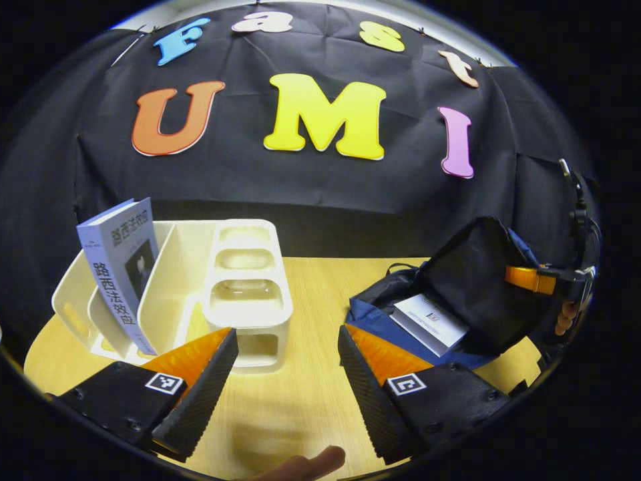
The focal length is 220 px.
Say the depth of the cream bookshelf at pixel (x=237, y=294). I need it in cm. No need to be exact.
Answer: 22 centimetres
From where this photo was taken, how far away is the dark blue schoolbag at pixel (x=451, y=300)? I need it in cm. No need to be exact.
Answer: 34 centimetres
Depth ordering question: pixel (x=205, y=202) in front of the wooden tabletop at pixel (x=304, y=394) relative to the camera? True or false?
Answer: false
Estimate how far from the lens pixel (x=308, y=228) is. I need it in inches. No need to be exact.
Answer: 24 inches
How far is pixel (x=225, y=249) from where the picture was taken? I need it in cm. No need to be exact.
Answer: 27 centimetres
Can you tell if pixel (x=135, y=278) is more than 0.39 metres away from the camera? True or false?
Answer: false
